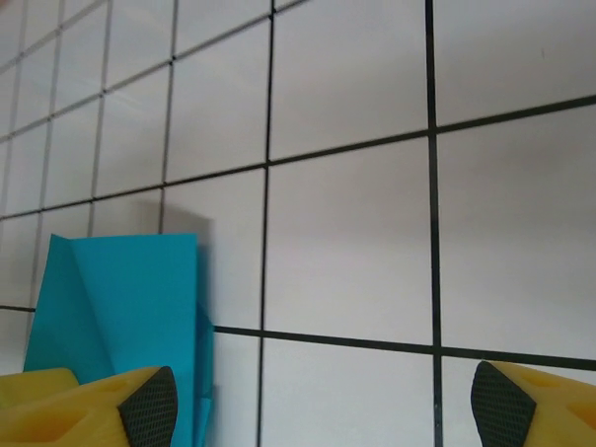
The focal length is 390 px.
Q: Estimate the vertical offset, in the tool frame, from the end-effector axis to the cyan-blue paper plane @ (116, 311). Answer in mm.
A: 74 mm down.
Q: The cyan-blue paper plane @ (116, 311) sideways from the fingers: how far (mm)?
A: 126 mm to the left.
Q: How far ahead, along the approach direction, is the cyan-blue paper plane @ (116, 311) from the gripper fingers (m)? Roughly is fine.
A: 0.13 m.
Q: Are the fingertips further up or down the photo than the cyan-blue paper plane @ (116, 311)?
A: Down.
